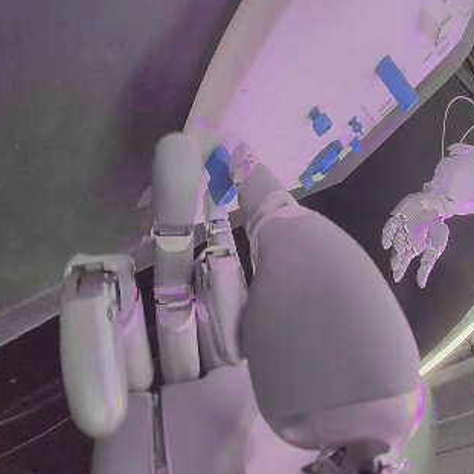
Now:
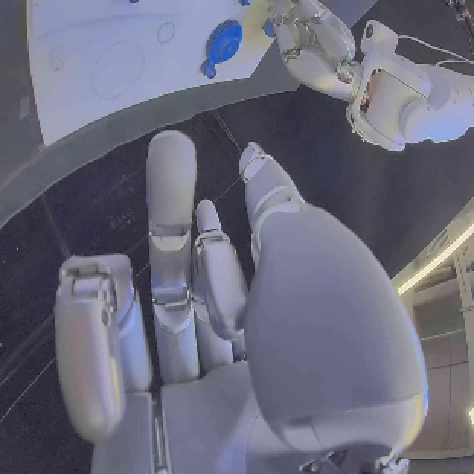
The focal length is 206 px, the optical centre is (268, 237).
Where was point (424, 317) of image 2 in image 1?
[442, 398]
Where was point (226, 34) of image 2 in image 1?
[331, 155]
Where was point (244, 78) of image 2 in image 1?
[315, 182]
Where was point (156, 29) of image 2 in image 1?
[291, 147]
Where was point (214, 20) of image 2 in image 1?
[326, 141]
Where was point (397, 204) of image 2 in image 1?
[424, 293]
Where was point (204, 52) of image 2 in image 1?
[306, 166]
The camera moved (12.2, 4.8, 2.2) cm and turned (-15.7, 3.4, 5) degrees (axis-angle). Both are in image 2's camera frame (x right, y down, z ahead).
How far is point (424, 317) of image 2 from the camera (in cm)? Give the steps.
Same point in image 1: (442, 398)
Lens distortion: too large to triangulate
Depth ≈ 227.9 cm
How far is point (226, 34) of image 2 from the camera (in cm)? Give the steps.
Same point in image 1: (331, 155)
Lens distortion: too large to triangulate
Depth ≈ 22.6 cm
